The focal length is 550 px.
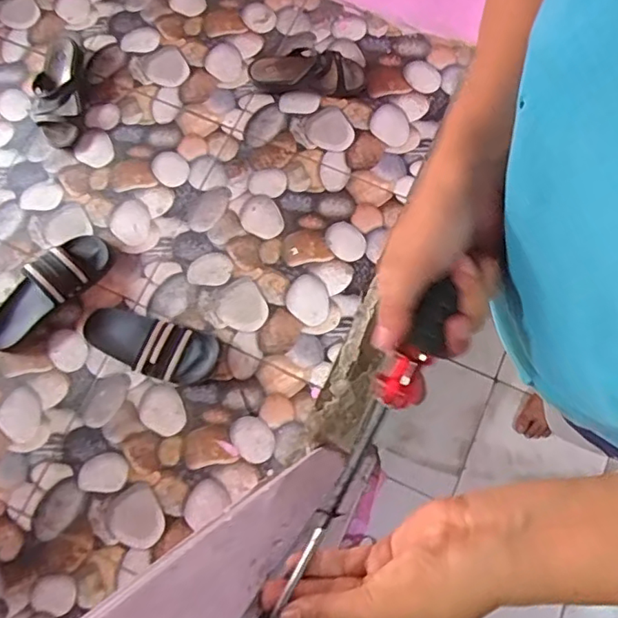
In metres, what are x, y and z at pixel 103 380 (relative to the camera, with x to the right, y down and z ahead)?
(-0.368, 0.119, 1.108)

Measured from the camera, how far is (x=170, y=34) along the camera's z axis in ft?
3.817

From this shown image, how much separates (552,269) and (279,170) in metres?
0.843

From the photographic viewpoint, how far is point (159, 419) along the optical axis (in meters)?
1.083

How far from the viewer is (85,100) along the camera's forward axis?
1.165 meters

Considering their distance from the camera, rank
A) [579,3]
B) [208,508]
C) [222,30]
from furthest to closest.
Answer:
[222,30] → [208,508] → [579,3]

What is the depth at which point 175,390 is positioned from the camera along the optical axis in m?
1.083

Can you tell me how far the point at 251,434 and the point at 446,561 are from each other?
74.5cm

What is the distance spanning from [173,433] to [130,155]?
554mm

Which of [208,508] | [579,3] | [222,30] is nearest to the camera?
[579,3]

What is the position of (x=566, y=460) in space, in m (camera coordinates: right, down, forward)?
(0.579, 0.335, 1.234)

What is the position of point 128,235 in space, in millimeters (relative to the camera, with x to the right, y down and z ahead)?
(-352, -153, 1144)

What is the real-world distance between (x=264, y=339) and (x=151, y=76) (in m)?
0.610

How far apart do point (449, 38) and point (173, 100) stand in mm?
597

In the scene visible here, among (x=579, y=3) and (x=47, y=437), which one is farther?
(x=47, y=437)

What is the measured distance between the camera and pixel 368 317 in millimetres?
1039

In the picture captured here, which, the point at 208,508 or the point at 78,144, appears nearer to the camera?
the point at 208,508

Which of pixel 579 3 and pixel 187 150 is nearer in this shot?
pixel 579 3

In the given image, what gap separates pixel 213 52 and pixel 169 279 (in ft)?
1.609

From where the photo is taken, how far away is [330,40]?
109.7 cm

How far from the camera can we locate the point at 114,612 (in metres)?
0.313

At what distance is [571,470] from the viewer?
123.4 centimetres

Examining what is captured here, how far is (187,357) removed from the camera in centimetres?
105.6
